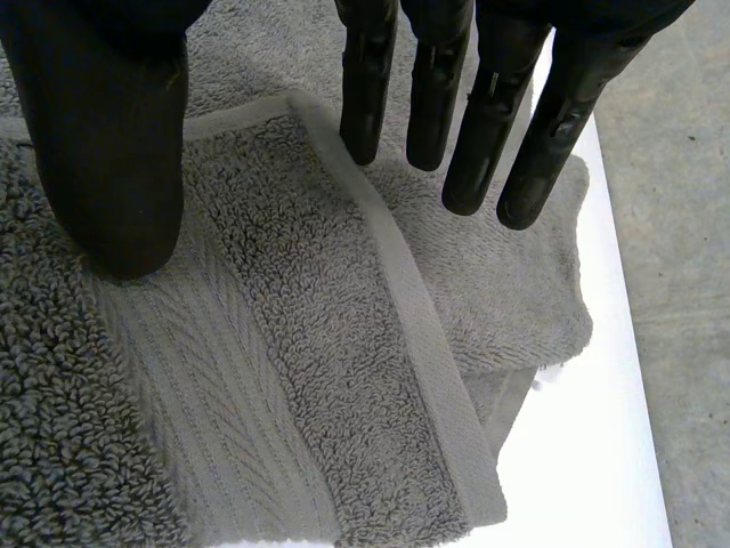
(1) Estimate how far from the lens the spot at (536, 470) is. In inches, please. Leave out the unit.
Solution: 13.5
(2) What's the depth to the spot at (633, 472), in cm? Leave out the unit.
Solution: 43.3
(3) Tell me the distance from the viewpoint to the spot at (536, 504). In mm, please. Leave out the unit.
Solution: 332
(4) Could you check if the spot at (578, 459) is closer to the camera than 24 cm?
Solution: no
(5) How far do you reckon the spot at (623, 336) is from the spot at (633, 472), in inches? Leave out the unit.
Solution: 5.5
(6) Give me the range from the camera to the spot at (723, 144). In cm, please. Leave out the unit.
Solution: 51.3
